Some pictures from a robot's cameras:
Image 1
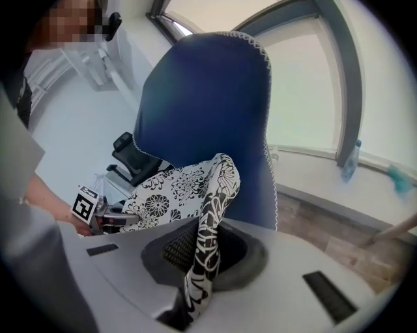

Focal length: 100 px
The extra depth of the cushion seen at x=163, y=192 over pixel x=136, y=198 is 5.0 centimeters.
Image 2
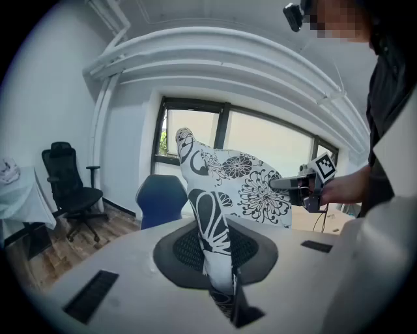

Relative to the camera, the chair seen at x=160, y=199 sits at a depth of 78.2 centimeters.
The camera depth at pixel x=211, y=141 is 121.5 centimeters.
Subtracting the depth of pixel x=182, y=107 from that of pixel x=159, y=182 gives -30.6 centimeters.
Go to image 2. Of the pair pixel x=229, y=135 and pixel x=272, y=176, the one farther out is pixel x=229, y=135.
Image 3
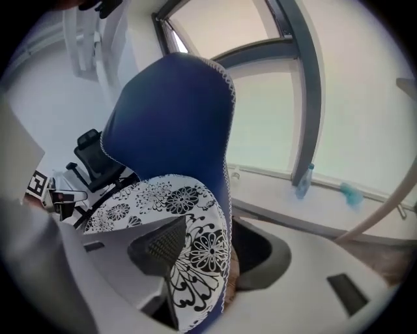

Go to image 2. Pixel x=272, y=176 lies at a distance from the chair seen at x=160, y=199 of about 84.0 centimeters.
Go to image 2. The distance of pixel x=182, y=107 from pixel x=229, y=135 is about 68.4 centimeters.
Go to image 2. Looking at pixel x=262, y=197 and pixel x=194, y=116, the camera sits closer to pixel x=262, y=197.
